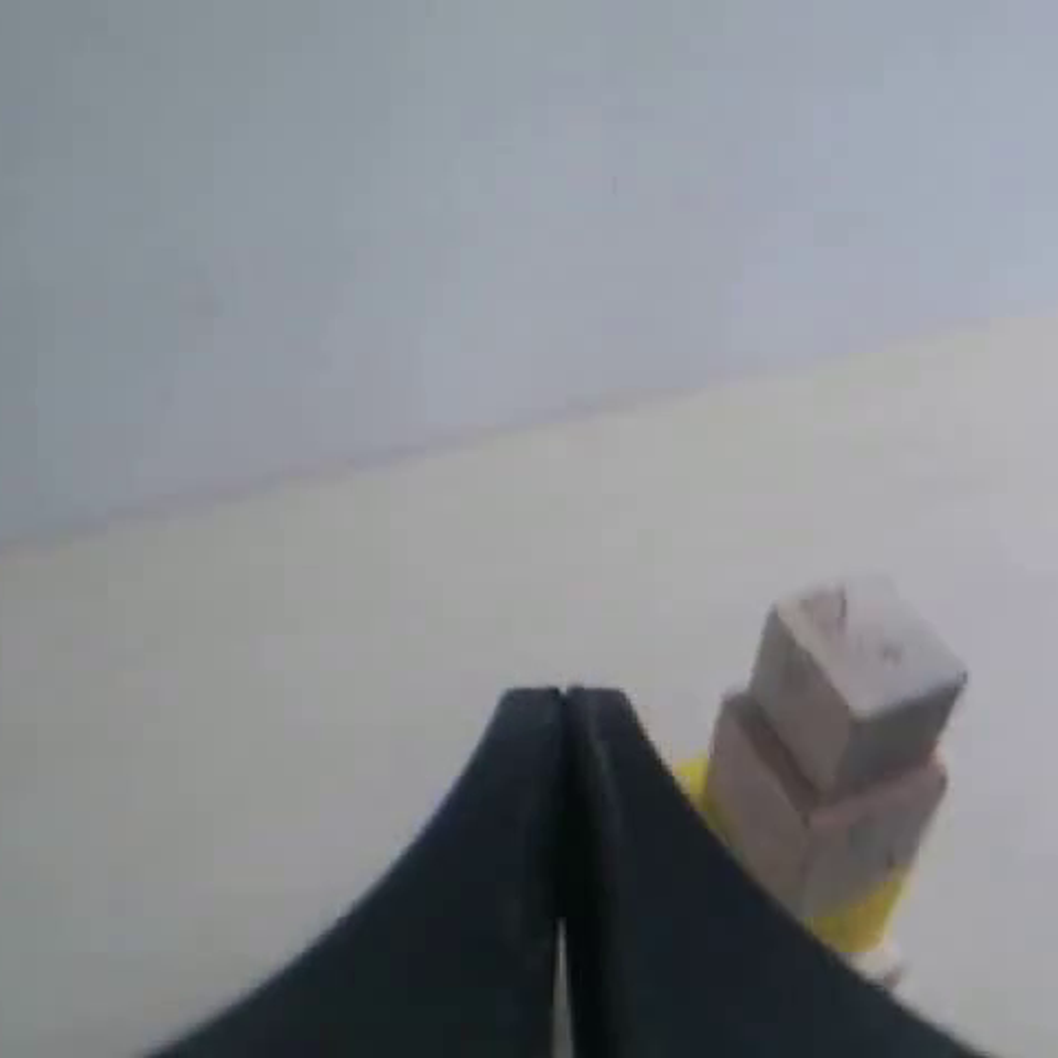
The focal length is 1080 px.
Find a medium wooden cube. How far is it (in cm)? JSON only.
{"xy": [818, 854], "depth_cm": 31.7}
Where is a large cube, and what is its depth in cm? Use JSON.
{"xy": [858, 684], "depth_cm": 29.9}
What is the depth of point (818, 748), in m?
0.31
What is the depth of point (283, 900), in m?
0.48
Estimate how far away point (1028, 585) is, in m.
0.67
